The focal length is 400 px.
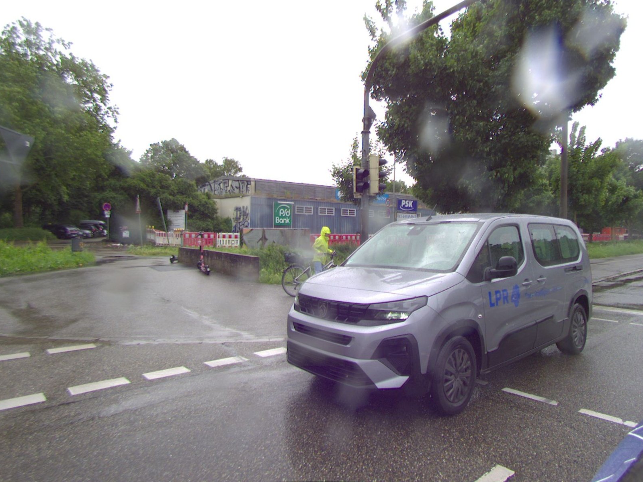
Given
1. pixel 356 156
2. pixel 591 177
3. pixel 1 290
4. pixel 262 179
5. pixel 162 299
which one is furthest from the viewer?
pixel 262 179

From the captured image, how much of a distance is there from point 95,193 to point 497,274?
34003 mm

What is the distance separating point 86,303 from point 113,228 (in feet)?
94.7

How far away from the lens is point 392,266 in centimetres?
403

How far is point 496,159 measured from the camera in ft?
47.7

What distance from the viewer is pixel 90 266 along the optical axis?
12.9 metres

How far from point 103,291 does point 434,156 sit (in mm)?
11218

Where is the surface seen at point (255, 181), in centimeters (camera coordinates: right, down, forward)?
(-636, -553, 3844)

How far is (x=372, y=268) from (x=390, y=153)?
12.7 metres

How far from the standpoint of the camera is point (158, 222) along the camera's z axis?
3312 cm

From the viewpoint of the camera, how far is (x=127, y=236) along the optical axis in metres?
30.4

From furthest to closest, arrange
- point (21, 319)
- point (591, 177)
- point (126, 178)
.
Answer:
point (126, 178)
point (591, 177)
point (21, 319)

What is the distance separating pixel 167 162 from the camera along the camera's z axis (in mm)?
59310

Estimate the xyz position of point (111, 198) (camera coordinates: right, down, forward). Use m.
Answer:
(-16.53, -3.23, 31.34)

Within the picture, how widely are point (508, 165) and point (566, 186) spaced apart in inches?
353

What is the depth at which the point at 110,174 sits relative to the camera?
33769mm

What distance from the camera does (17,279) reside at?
10.6 meters

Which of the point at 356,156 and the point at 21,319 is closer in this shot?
the point at 21,319

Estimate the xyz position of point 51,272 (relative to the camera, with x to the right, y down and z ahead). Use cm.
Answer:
(-799, 88, 1183)

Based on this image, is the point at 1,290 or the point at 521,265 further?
the point at 1,290

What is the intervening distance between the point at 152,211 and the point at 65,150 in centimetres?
791

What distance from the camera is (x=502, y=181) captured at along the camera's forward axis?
1549 cm

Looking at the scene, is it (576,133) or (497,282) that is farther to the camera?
(576,133)
